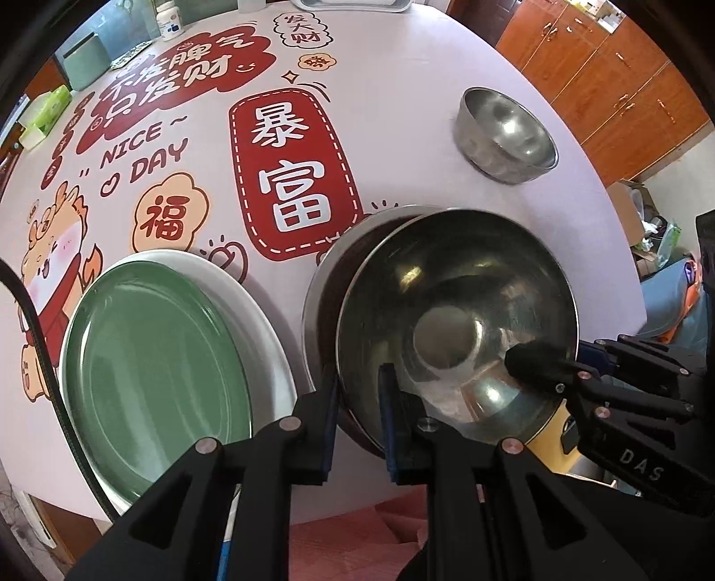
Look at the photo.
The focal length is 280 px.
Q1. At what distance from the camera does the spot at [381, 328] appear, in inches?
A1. 5.3

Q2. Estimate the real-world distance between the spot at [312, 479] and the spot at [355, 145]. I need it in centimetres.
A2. 24.6

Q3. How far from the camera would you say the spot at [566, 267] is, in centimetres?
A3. 22.6

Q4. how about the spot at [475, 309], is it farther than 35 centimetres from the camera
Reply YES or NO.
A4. NO

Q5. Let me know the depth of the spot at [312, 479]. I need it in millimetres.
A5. 65

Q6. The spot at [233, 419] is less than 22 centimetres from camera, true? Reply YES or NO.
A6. YES

